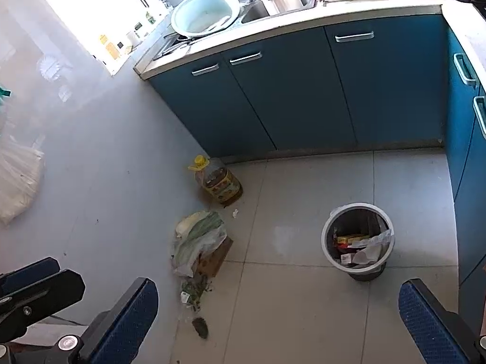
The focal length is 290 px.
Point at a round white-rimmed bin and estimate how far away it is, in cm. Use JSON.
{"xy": [351, 218], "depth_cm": 103.0}
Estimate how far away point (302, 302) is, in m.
1.142
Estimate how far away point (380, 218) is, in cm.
95.9
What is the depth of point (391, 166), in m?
1.301
